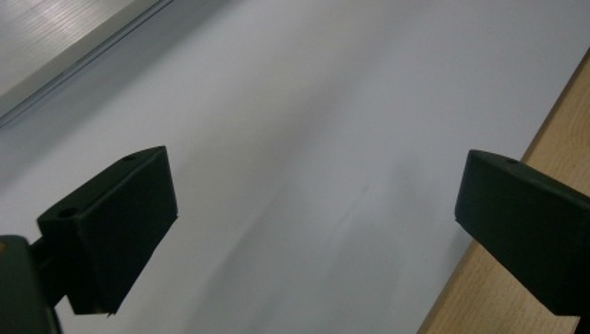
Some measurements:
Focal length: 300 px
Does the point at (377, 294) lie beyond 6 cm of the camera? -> Yep
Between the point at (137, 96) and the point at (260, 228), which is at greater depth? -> The point at (137, 96)
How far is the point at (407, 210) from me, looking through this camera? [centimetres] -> Approx. 13 cm
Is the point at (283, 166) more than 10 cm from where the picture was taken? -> Yep
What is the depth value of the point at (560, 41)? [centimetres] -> Approx. 16 cm
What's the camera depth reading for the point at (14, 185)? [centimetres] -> Approx. 16 cm
